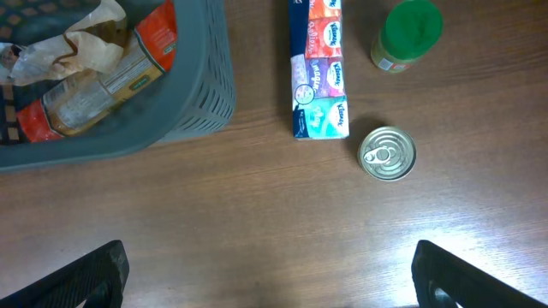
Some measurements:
in the photo, does the green-lidded jar at (409,34) have to go down or up to get to the round tin can at (387,153)? Answer: down
State which side of the image the round tin can at (387,153) should be moved toward to align with the gripper. Answer: left
State whether the green-lidded jar at (409,34) appears to the left or right of the gripper in the photo. Answer: right
